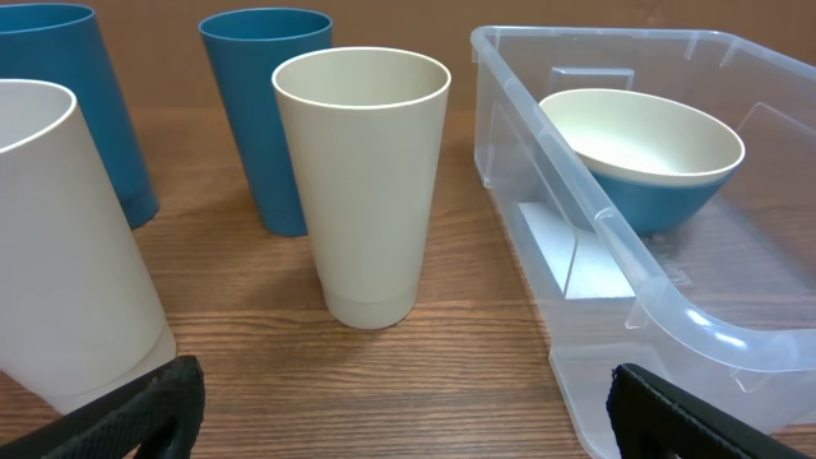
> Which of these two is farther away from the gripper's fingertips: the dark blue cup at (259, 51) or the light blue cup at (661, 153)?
The light blue cup.
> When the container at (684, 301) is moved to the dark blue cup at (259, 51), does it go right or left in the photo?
Left.
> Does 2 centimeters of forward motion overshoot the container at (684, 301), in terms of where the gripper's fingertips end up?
No.
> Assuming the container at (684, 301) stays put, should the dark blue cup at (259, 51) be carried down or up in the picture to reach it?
Down.
